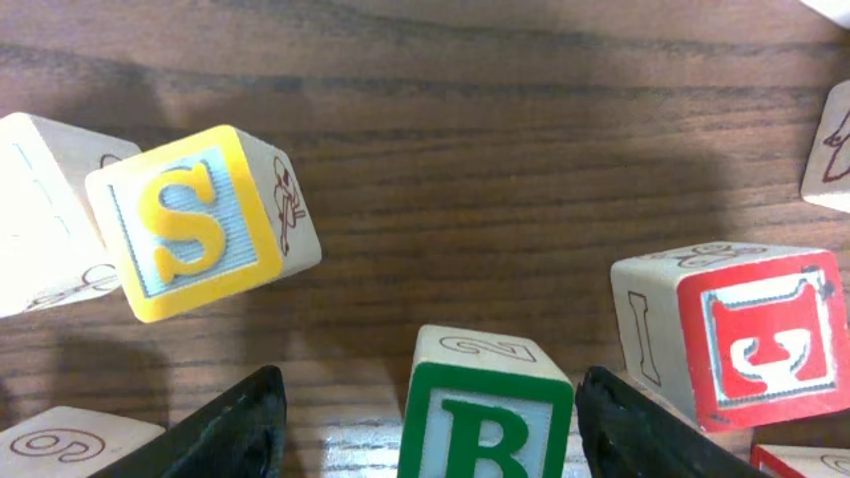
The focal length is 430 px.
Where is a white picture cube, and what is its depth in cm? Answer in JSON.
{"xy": [55, 259], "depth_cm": 7.9}
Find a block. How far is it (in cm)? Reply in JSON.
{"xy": [488, 412], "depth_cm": 7.8}
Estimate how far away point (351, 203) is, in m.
0.109
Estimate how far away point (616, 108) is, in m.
0.108
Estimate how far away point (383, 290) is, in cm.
11.0
